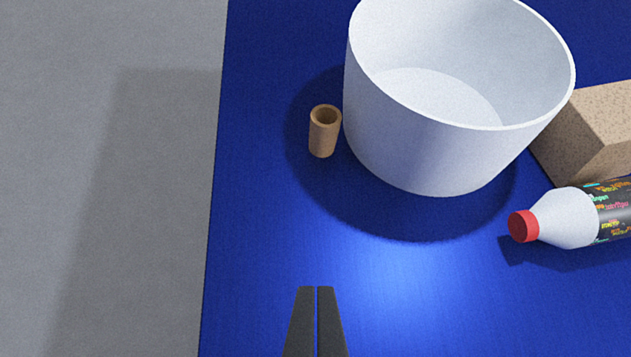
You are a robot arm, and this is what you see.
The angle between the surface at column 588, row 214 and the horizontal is 23°.
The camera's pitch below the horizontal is 56°.
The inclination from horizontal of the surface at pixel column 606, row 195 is 7°.
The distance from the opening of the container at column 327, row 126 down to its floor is 1.8 inches.
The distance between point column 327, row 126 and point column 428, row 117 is 4.5 inches.
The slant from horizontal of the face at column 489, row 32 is 86°.
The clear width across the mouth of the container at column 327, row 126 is 0.9 inches.
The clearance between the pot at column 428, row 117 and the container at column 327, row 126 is 0.4 inches.
